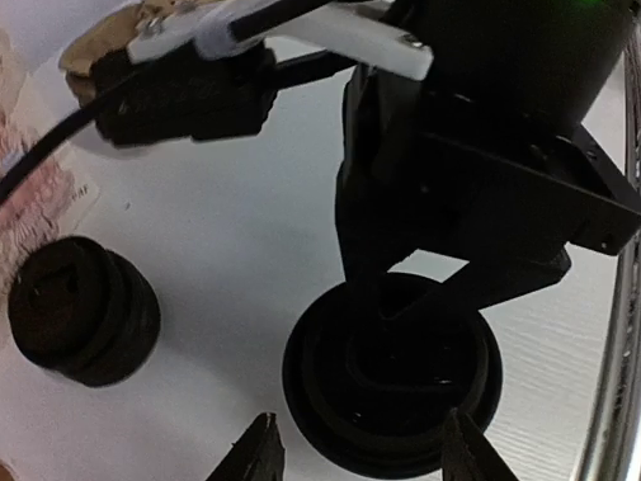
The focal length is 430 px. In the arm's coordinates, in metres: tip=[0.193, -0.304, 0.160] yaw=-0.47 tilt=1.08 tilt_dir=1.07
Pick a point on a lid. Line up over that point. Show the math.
Lid: pixel (390, 391)
Going straight down, the gripper lands at: (356, 454)
Error right in the image ≈ 0.012 m
Error up in the image ≈ 0.023 m
Image right, in the arm's axes = (cos(yaw), sin(yaw)) = (cos(-0.47), sin(-0.47)) = (0.892, -0.453)
Image up, in the arm's axes = (-sin(yaw), cos(yaw)) = (0.453, 0.892)
Move = error right · image right + error up · image up = 0.012 · (0.892, -0.453) + 0.023 · (0.453, 0.892) = (0.021, 0.015) m
New position = tip + move = (0.193, -0.304) + (0.021, 0.015) = (0.214, -0.289) m
Distance to move = √(0.021² + 0.015²) = 0.026 m
Already lined up (within 0.02 m)? 0.026 ≥ 0.02, so no
